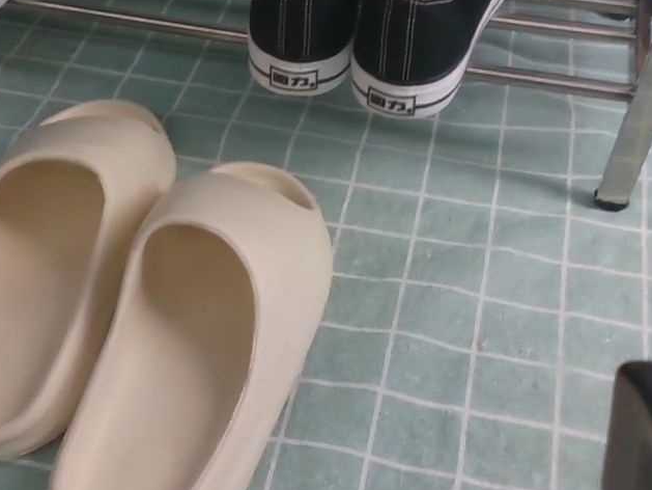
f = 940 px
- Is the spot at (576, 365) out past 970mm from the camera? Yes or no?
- No.
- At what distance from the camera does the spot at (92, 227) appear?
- 566mm.
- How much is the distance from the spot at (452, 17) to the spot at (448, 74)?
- 36mm.
